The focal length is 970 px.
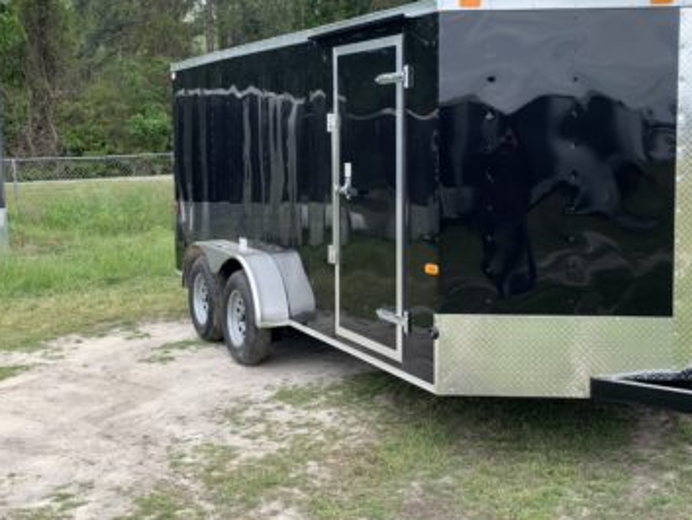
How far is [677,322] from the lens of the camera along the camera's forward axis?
4867 millimetres

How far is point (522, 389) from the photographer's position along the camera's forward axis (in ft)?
16.8

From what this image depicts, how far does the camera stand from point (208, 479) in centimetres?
522

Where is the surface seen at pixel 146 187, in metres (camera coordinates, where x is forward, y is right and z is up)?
(19.05, -3.83, 1.41)

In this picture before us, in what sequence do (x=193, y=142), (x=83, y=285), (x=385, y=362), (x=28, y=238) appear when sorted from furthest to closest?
(x=28, y=238)
(x=83, y=285)
(x=193, y=142)
(x=385, y=362)

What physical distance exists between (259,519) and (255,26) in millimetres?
31888

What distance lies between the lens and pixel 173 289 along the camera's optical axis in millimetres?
11127

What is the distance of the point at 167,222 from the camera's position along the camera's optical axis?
55.1 feet

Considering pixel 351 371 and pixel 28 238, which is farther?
pixel 28 238

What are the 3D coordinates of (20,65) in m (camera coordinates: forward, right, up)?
(35.19, -11.47, 6.89)

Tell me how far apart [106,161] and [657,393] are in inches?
754

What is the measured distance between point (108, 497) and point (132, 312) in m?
5.06

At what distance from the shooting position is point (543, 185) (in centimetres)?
491

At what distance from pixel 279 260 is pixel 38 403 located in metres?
1.91

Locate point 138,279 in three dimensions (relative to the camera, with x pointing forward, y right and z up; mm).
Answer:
(11977, -2489, -228)

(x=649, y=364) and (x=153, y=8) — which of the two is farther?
(x=153, y=8)

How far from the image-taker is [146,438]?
6000 mm

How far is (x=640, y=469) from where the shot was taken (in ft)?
16.6

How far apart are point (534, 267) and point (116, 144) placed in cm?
3166

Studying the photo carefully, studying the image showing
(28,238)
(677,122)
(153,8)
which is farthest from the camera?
(153,8)

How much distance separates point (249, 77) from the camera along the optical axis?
759 centimetres

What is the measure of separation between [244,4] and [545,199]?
3103cm

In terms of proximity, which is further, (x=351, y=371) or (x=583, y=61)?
(x=351, y=371)
